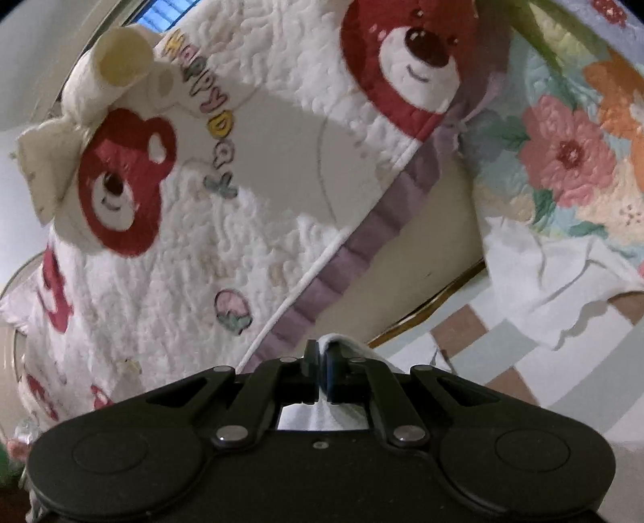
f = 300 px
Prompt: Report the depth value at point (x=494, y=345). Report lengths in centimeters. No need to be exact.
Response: Somewhere near 31 centimeters.

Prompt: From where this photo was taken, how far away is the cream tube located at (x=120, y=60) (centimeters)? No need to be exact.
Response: That's 20 centimeters.

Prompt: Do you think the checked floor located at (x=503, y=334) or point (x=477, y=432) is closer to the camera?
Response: Point (x=477, y=432) sits closer.

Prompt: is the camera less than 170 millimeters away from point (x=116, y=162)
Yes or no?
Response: No.

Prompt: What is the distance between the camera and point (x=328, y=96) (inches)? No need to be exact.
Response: 11 inches, roughly.

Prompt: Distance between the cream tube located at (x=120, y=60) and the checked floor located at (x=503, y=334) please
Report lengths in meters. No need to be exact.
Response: The distance is about 0.54 meters.

